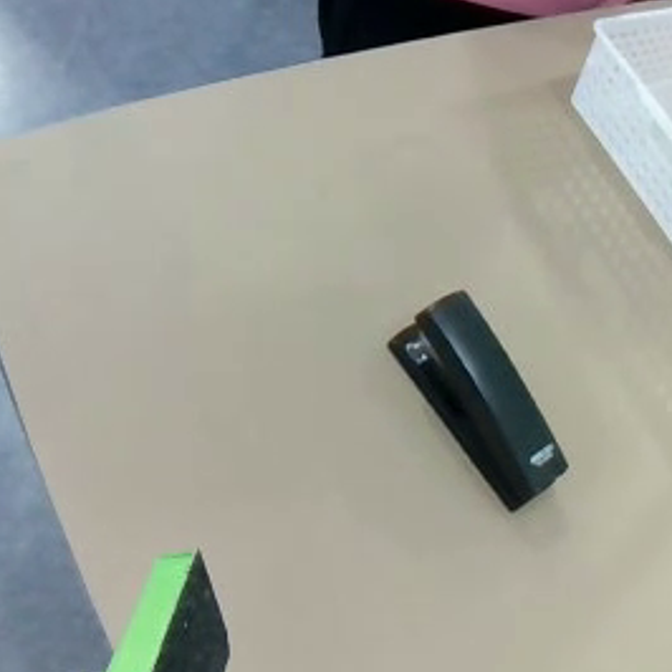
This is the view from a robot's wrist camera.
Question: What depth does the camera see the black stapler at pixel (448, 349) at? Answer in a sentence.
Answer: That's 47.0 cm.

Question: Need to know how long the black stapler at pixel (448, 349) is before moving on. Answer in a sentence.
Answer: I make the black stapler at pixel (448, 349) about 11.2 cm.

